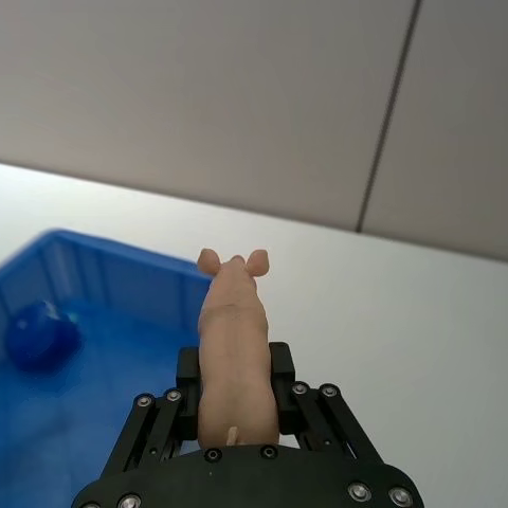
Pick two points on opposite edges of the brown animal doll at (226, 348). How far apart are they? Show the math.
True size ≈ 2.6 cm
Opposite edges: (200, 348), (268, 348)
Size in the image = 268 - 200 = 68 px
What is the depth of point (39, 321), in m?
0.302
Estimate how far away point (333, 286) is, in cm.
41.1
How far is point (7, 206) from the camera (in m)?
0.509
